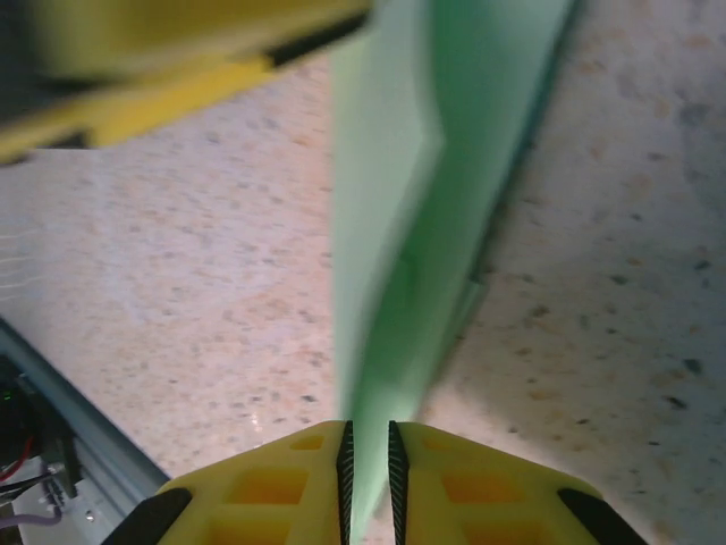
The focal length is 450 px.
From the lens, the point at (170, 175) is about 0.166 m away.
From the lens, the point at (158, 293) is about 0.196 m away.
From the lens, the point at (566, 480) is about 0.064 m away.
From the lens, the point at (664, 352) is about 0.075 m away.
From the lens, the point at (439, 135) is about 0.092 m away.
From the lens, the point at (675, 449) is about 0.078 m away.
